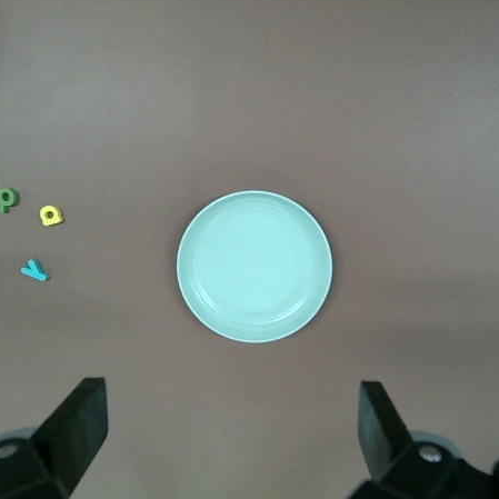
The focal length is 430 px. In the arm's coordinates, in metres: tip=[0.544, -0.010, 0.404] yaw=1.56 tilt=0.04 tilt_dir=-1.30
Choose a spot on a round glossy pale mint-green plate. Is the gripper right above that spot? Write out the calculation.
Round glossy pale mint-green plate: at (253, 251)
Spot straight below the gripper: (265, 240)
Gap right in the image ≈ -0.015 m
Gap up in the image ≈ -0.014 m
Image right, in the arm's axes = (cos(yaw), sin(yaw)) = (cos(1.56), sin(1.56)) = (0.011, 1.000)
Image up, in the arm's axes = (-sin(yaw), cos(yaw)) = (-1.000, 0.011)
Move = gap right × image right + gap up × image up = -0.015 × (0.011, 1.000) + (-0.014) × (-1.000, 0.011) = (0.014, -0.015) m
Goal = tip + move = (0.544, -0.010) + (0.014, -0.015) = (0.558, -0.025) m
Distance to move = √(0.014² + (-0.015)²) = 0.021 m
Lined up (within 0.02 m)? 0.021 ≥ 0.02, so no
